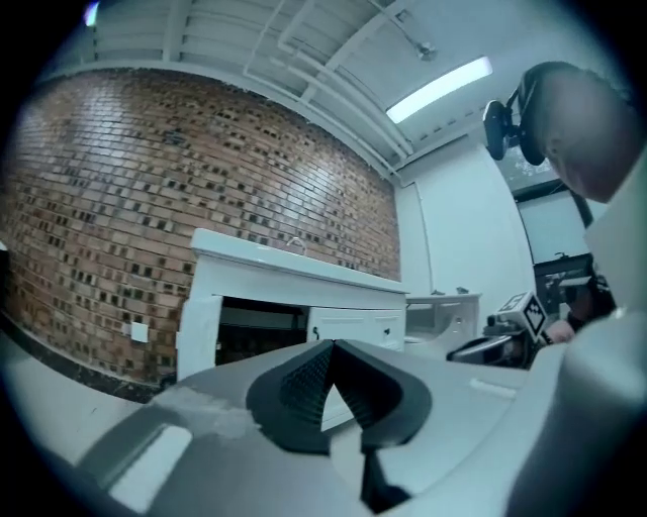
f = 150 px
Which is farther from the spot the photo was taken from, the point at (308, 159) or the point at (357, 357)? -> point at (308, 159)
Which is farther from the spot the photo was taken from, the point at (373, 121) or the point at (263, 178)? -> point at (373, 121)
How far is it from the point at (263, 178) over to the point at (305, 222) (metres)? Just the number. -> 0.420
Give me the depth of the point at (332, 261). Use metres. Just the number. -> 1.125
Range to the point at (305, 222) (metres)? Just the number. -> 1.046
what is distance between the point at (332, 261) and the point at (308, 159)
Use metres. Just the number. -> 0.896
